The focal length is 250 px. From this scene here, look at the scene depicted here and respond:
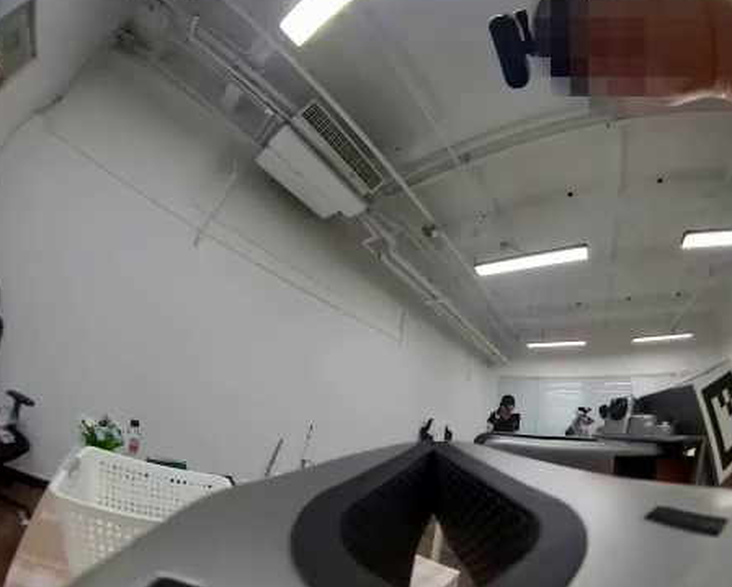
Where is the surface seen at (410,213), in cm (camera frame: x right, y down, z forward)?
(51.0, -97.0, 289.4)

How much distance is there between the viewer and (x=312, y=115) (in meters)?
1.572

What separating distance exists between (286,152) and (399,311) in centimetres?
223.1

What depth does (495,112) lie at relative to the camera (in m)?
1.518

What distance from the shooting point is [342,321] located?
260.4 cm

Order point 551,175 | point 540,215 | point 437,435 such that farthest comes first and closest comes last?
point 437,435
point 540,215
point 551,175

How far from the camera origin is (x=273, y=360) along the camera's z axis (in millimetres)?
2042

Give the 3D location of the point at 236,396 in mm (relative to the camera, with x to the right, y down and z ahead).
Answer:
(-1025, 752, 1769)

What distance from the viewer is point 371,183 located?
6.452 feet

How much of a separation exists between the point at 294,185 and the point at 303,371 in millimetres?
1619

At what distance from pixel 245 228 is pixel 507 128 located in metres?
2.236

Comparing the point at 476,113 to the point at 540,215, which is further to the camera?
the point at 540,215

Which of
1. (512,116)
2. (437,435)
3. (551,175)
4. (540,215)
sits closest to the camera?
(512,116)

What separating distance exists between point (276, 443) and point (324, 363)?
83.8cm

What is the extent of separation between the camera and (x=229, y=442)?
1.638 m

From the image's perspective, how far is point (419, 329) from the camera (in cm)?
352.1

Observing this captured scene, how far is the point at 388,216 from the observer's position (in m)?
2.527

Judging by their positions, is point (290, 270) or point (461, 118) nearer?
point (461, 118)

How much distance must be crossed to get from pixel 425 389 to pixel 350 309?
177.1cm

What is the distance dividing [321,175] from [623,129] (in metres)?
2.537

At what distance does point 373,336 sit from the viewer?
287.0 cm

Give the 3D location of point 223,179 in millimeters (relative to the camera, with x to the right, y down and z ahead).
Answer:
(-1185, -931, 1908)

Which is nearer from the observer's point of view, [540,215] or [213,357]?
[213,357]
